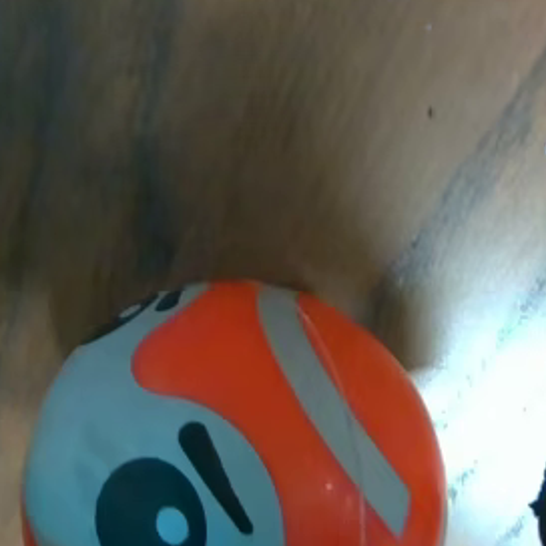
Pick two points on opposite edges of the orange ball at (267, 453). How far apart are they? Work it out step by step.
Real span ≈ 5.1 cm
Endpoints: (28, 455), (438, 452)
Span in pixels = √((438 − 28)² + (455 − 452)²) = 410 px
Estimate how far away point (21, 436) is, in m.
0.127
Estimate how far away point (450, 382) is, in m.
0.122
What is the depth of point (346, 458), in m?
0.071
